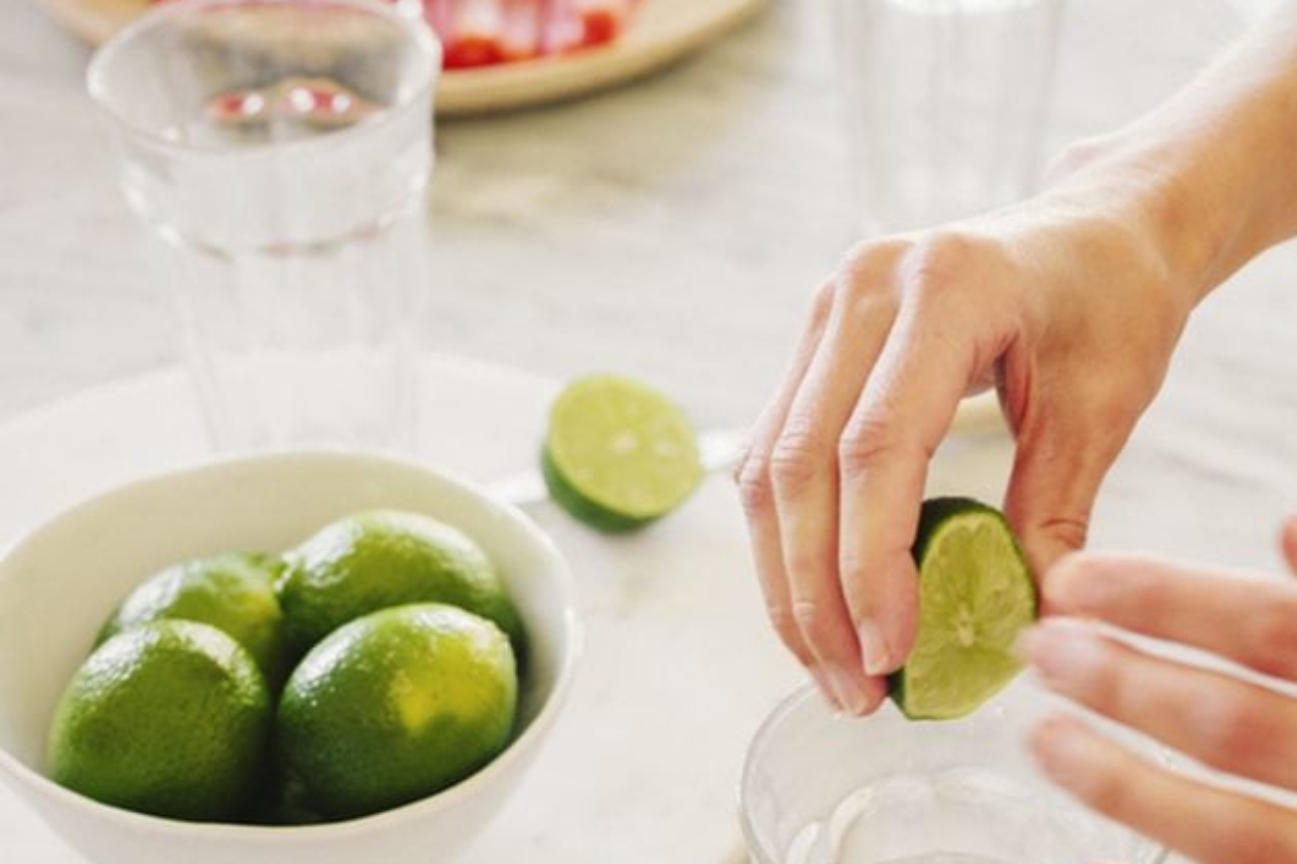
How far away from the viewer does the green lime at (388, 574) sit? 31.1 inches
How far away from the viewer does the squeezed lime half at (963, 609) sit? 28.5 inches
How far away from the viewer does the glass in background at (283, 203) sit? 37.7 inches
